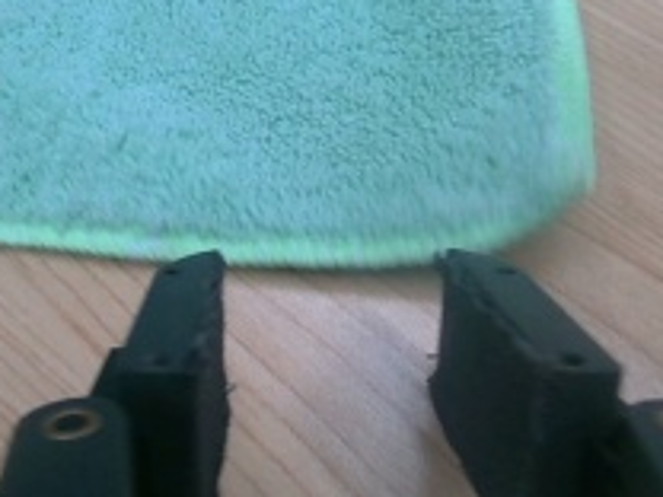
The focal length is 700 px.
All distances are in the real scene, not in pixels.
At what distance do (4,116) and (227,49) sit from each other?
2.05 inches

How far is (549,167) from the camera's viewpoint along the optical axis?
120mm

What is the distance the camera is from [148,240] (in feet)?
0.417

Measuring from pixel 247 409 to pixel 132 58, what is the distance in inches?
3.34

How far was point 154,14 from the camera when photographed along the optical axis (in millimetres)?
163

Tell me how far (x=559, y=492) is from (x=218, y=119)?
98 mm

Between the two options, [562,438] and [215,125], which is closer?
[562,438]

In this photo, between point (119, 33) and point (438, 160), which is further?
point (119, 33)

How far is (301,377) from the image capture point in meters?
0.126

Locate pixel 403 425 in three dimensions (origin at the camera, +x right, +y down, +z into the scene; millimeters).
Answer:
(12, 31, 121)

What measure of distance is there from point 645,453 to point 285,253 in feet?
0.236

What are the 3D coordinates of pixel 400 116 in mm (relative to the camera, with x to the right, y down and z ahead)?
(12, -25, 132)

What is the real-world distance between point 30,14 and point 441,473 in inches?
5.57

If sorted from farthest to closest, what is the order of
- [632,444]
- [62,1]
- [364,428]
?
[62,1] > [364,428] > [632,444]

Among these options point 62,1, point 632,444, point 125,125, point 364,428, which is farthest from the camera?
point 62,1

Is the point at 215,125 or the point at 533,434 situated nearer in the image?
the point at 533,434

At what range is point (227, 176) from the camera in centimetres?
13.1

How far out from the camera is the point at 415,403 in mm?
123

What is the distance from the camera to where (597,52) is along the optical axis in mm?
157

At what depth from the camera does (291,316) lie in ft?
0.433

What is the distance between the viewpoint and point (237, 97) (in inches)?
5.67

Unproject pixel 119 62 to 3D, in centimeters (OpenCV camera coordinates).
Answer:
(-4.9, -4.3, 15.6)

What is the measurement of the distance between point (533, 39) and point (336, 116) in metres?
0.040
